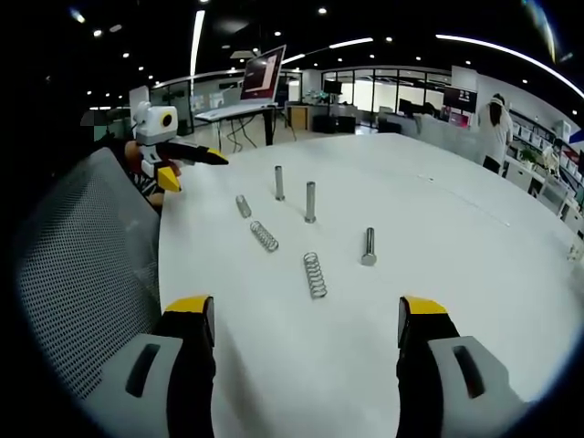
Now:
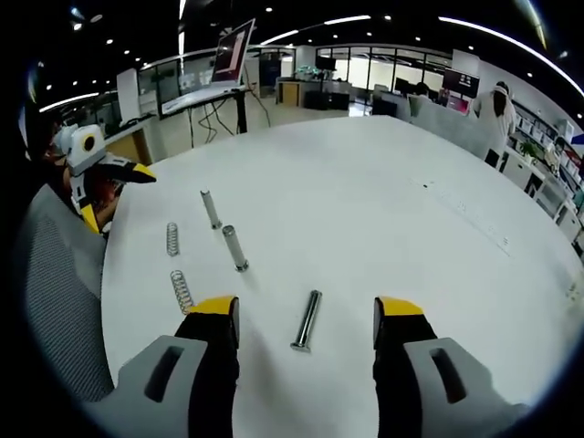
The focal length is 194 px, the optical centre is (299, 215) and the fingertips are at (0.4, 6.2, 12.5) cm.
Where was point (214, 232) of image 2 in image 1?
[279, 202]
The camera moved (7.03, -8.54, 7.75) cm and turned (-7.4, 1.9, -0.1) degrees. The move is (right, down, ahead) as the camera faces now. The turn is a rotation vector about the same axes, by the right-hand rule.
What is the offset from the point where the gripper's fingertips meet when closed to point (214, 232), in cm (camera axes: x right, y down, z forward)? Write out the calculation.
Match in image 1: (279, 202)
Lens distortion: too large to triangulate
Estimated depth ≈ 24.0 cm
Right of the camera ≈ -11.3 cm
Down from the camera ≈ 2.2 cm
Offset = (right, down, depth) − fingertips = (-11.3, 2.2, 24.0) − (0.4, 6.2, 12.5) = (-11.7, -4.0, 11.5) cm
Between the fingers? no
